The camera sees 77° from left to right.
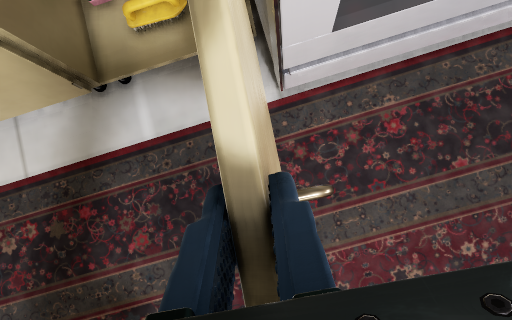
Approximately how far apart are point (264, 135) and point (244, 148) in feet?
0.30

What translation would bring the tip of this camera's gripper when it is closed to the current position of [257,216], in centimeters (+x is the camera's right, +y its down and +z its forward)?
(0.2, 0.4, -3.0)

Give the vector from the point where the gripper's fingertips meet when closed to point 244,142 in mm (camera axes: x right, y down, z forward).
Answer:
(-3, -24, -27)

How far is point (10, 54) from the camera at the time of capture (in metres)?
0.61

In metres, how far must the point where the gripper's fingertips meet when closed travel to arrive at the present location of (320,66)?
0.67

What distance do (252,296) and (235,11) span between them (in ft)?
0.46

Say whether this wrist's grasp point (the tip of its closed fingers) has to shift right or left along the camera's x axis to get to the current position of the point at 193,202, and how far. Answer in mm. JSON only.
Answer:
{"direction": "left", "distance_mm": 175}

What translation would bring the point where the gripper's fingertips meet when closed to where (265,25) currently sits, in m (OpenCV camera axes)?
(0.025, -0.346, 0.639)

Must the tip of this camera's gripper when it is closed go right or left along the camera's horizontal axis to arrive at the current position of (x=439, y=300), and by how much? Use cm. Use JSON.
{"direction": "right", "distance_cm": 3.3}

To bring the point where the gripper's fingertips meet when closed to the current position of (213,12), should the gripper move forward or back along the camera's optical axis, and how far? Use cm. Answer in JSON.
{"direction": "back", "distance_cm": 2.0}

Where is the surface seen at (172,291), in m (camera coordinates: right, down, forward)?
(-0.023, 0.037, 0.090)

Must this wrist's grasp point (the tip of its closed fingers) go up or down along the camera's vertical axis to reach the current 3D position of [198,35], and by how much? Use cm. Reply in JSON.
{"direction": "up", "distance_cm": 6.8}

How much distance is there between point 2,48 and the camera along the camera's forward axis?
0.59 meters

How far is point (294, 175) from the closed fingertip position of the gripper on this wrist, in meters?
0.75

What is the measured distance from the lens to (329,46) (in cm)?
67.8

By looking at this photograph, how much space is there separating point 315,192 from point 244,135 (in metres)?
0.07

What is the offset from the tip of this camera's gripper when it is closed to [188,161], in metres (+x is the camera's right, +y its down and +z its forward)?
(-0.192, -0.013, 0.776)

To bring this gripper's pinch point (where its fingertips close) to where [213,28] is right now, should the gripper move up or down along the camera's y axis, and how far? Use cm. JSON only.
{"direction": "up", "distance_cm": 7.0}

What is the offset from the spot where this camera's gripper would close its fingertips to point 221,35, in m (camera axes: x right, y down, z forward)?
(-0.013, -0.067, -0.022)

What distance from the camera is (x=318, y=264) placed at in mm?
87
